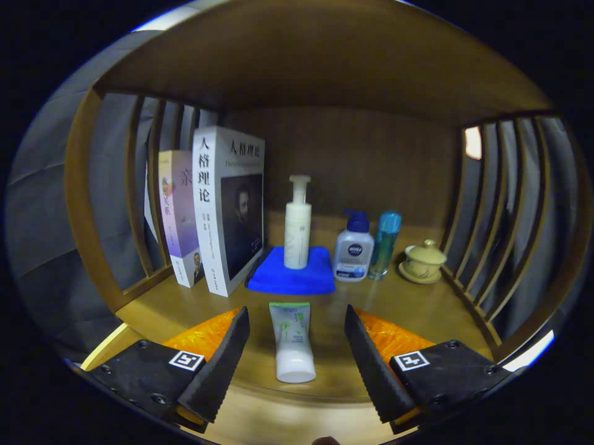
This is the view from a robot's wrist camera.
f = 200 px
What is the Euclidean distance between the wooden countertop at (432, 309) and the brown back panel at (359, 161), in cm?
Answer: 33.7 cm.
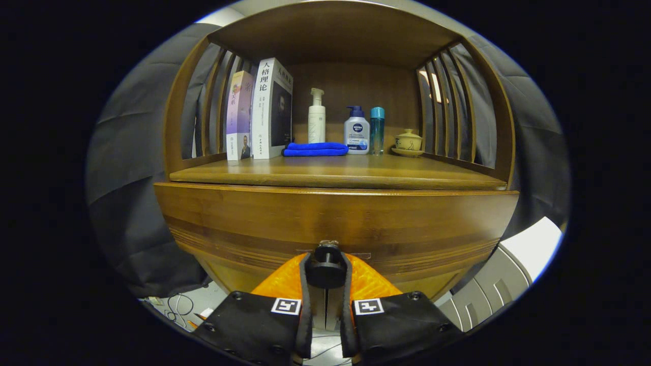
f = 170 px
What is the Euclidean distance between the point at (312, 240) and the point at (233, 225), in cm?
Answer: 9.9 cm.
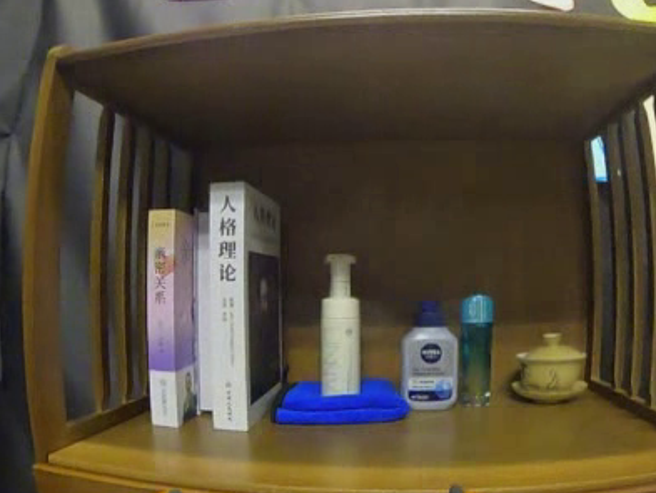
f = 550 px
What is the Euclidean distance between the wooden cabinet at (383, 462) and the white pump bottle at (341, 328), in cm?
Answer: 21.6 cm.
